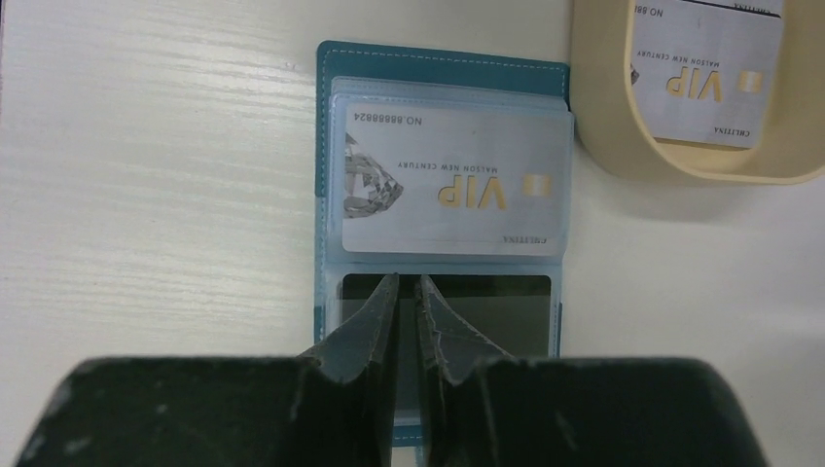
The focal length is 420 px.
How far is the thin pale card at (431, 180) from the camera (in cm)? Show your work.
Physical size: about 8.6 cm
Opposite edges: (343, 176), (563, 186)
Size in pixels = sqrt((563 - 343)^2 + (186 - 176)^2) = 220 px
Distance from the camera = focal length * physical size / size in pixels = 420 * 8.6 / 220 = 16.4 cm
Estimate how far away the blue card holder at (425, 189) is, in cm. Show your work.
Physical size: about 10.0 cm
Opposite edges: (316, 191), (568, 207)
Size in pixels = sqrt((568 - 316)^2 + (207 - 191)^2) = 253 px
Distance from the camera = focal length * physical size / size in pixels = 420 * 10.0 / 253 = 16.6 cm
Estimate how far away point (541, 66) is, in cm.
17.2
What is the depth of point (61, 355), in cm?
15.2
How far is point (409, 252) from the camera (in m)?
0.159
